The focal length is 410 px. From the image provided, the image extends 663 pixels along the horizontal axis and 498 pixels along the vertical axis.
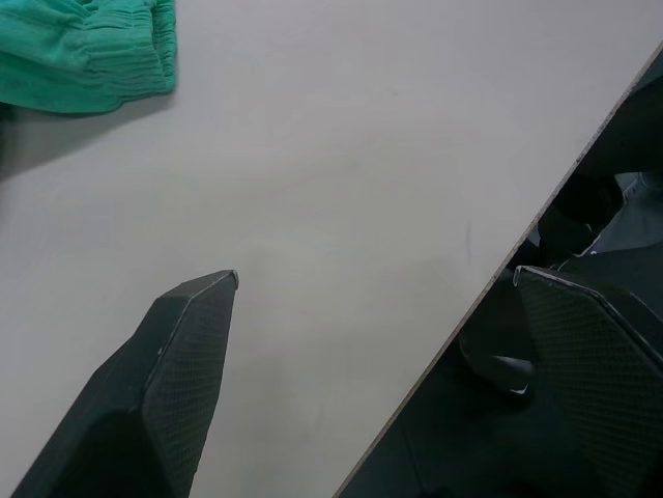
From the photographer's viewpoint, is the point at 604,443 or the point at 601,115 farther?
the point at 601,115

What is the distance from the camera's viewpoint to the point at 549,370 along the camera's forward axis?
8.6 centimetres

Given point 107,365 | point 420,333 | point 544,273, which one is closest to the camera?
point 107,365

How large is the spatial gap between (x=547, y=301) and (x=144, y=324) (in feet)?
0.256

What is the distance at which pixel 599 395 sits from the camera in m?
0.070

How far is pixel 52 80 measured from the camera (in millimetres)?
163

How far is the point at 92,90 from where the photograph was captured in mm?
175

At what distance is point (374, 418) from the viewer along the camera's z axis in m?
0.121

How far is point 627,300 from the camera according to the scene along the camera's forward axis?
72 mm

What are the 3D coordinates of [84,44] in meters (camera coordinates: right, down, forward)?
(-0.099, -0.082, 0.161)

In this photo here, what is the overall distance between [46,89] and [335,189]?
0.125 metres

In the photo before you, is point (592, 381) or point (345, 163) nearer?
point (592, 381)

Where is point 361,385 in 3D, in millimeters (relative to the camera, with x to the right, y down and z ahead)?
(9, 42, 125)

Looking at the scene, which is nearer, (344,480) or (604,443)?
(604,443)

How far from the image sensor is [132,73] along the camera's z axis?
0.172m

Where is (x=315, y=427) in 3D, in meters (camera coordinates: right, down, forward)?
(-0.005, 0.053, 0.119)

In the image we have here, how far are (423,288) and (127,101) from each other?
0.522ft

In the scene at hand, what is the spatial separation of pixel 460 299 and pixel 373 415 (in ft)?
0.152

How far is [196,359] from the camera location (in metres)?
0.072

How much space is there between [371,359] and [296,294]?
0.033 meters

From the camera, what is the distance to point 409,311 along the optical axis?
0.133 metres

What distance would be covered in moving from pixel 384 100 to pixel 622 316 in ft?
0.422

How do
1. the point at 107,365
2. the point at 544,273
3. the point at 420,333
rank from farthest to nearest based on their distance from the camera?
1. the point at 420,333
2. the point at 544,273
3. the point at 107,365
